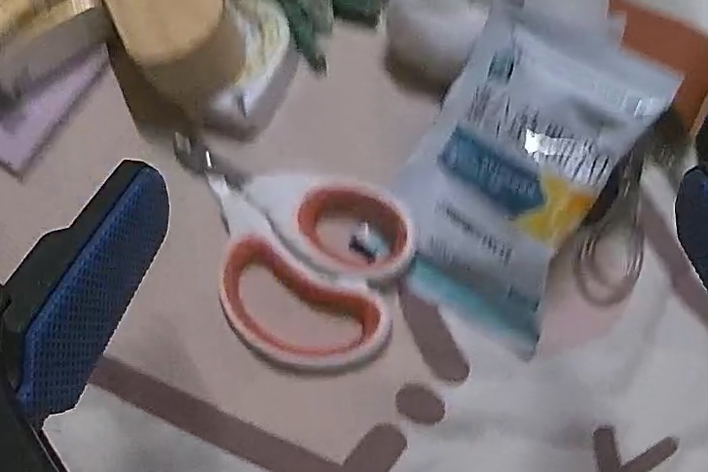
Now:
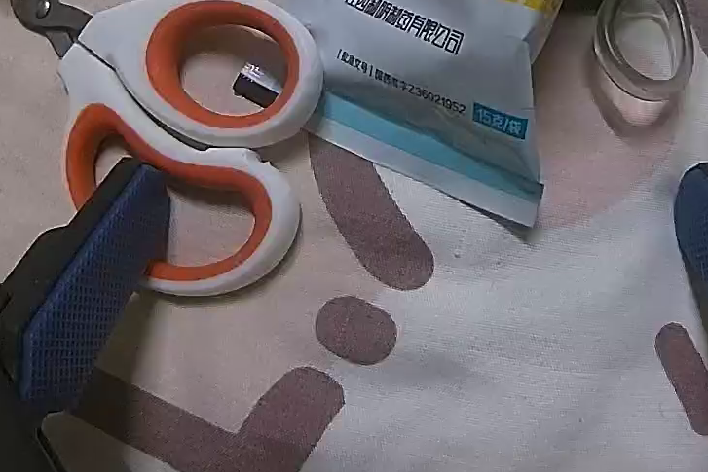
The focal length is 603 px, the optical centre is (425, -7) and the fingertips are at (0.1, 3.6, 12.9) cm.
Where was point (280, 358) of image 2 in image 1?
[371, 416]
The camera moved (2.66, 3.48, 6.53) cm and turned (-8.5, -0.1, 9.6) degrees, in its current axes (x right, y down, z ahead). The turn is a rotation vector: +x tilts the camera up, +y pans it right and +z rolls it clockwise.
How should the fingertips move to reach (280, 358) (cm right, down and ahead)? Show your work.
Match in image 1: (371, 416)
Lens distortion: too large to triangulate
Estimated depth ~ 8.4 cm
Right of the camera ~ -2.4 cm
Down from the camera ~ 6.0 cm
From the fingertips = (right, down, depth) - fingertips = (-2.4, 6.0, 8.4) - (0.1, 3.6, 12.9) = (-2.5, 2.4, -4.5) cm
Between the fingers? maybe
